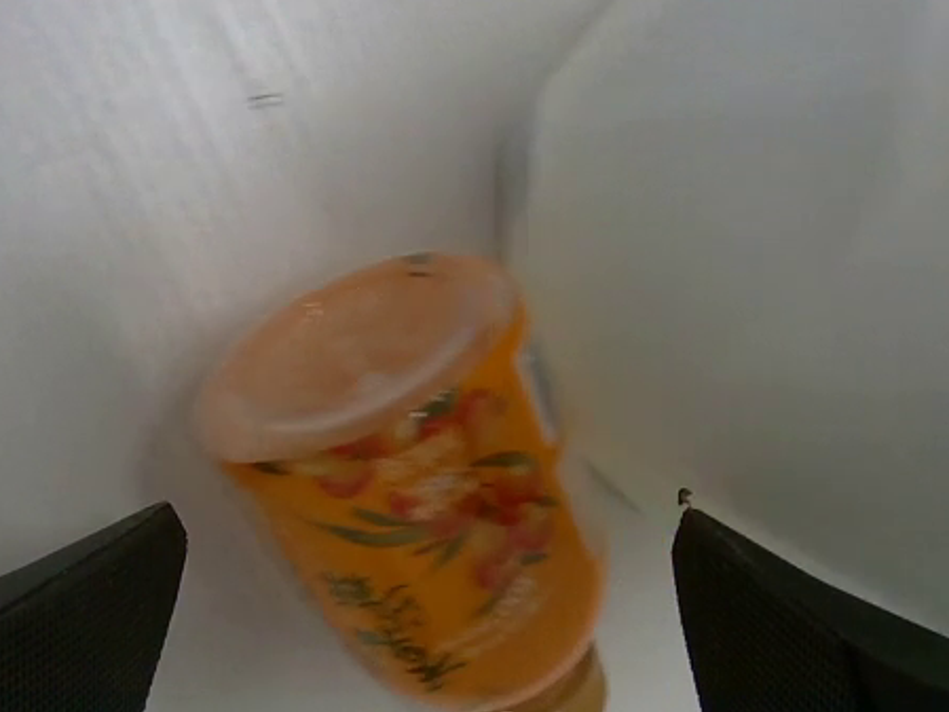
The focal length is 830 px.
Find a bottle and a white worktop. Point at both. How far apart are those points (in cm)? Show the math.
Bottle: at (419, 491), depth ≈ 13.1 cm
White worktop: at (39, 172), depth ≈ 16.1 cm
Difference across the image ≈ 9.7 cm
Depth difference = 16.1 - 13.1 = 3.0 cm
Straight-line distance = √(difference across the image² + depth difference²) = √(9.7² + 3.0²) = 10.2 cm
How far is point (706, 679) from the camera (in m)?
0.131
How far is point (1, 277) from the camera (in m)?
0.161
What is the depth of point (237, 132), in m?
0.175
